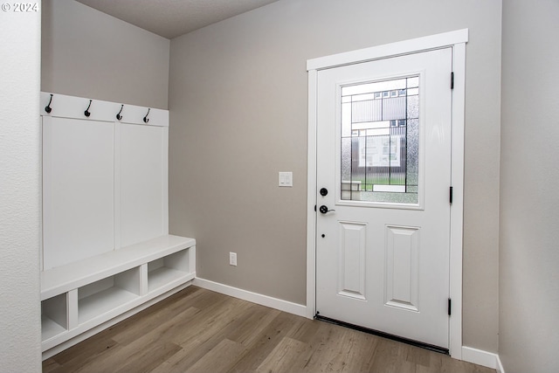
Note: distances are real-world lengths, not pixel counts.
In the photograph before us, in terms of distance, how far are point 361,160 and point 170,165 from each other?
2.14 m

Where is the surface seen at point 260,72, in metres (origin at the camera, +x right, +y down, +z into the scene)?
(-0.17, -1.03, 2.60)

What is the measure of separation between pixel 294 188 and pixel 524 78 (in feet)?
5.24

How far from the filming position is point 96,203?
2.64 metres

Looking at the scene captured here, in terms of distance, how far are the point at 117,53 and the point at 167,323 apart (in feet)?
8.34

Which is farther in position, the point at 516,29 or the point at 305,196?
the point at 305,196

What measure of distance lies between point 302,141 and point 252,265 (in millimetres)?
1246

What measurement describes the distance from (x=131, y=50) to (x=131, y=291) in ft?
7.70

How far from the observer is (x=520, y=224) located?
1.43 m

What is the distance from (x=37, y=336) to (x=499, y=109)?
2.59 m

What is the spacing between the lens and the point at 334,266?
2309 mm

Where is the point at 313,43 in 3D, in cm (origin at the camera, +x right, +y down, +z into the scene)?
(27, -116, 234)

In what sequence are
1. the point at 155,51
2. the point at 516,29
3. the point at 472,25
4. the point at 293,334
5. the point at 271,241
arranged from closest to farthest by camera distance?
1. the point at 516,29
2. the point at 472,25
3. the point at 293,334
4. the point at 271,241
5. the point at 155,51

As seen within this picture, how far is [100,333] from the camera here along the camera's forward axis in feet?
7.22

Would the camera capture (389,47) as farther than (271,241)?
No

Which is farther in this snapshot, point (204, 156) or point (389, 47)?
point (204, 156)

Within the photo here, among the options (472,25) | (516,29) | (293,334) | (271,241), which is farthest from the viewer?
(271,241)

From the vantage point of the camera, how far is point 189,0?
2.46 meters

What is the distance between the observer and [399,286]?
208 centimetres

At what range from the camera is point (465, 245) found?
1867mm

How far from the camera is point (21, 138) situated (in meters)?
1.07

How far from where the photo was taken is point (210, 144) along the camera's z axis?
9.67ft

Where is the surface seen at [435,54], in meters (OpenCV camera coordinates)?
(1.04, -0.88, 1.92)
